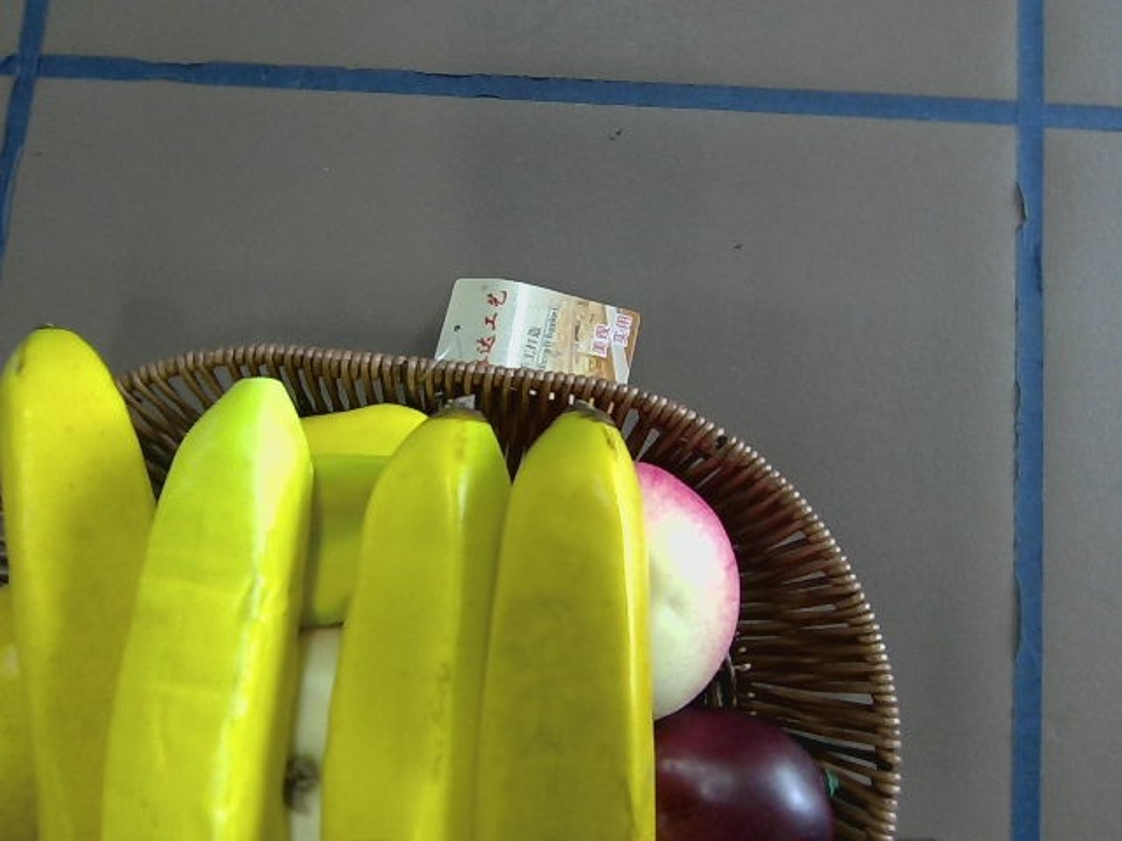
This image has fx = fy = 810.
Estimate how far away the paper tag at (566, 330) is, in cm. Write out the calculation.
True size ≈ 7.2 cm
Edge pixels: (446, 315), (635, 340)
Apparent size = √((635 - 446)² + (340 - 315)²) = 191 px
Distance from the camera = focal length × true size / apparent size = 810 × 7.2 / 191 = 30.5 cm
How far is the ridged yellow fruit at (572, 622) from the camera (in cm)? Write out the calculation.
True size ≈ 3.6 cm
Edge pixels: (493, 622), (647, 622)
Apparent size = 647 - 493 = 154 px
Distance from the camera = focal length × true size / apparent size = 810 × 3.6 / 154 = 18.9 cm
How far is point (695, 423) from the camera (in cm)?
25.8
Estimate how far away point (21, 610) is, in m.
0.206
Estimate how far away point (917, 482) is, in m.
0.298
